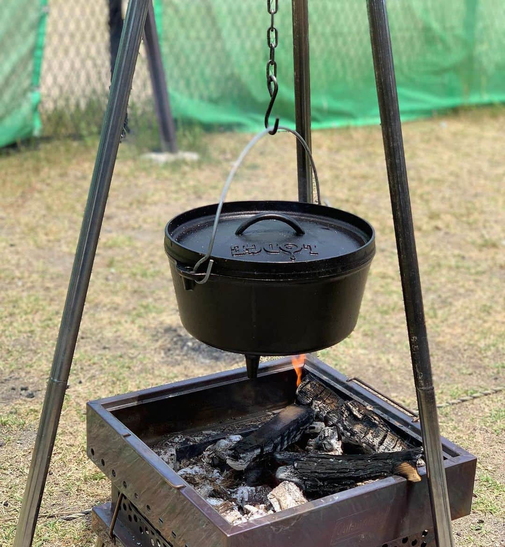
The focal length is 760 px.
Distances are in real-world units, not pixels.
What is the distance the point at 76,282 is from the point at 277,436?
2.68 feet

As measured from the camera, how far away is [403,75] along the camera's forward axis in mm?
8305

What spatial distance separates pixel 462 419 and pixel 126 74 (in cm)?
213

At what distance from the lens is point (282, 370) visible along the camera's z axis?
2.70 metres

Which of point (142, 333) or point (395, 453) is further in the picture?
point (142, 333)

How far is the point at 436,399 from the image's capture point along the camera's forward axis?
344 cm

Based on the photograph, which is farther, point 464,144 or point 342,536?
point 464,144

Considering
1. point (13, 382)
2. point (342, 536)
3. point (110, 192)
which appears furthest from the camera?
point (110, 192)

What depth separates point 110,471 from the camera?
2.22 metres

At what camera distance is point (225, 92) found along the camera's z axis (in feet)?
24.5

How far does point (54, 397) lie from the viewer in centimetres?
200

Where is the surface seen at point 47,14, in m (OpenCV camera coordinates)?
(-1.76, -2.22, 6.49)

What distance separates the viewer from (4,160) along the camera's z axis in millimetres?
6414

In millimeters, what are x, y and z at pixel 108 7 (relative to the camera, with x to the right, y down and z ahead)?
(-1160, -2149, 6105)

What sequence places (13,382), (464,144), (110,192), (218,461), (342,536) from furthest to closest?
(464,144) → (110,192) → (13,382) → (218,461) → (342,536)

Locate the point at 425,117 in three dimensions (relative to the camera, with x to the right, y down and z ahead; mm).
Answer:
(1952, -1762, 8547)

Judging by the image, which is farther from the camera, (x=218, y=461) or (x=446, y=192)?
(x=446, y=192)

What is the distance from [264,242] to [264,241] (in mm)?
19

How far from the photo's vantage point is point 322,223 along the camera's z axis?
2342mm

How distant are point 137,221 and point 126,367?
2.08m

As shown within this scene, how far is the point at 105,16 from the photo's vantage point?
8.26 meters

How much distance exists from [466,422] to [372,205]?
9.60 ft

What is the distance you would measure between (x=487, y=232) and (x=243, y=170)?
2.26 m
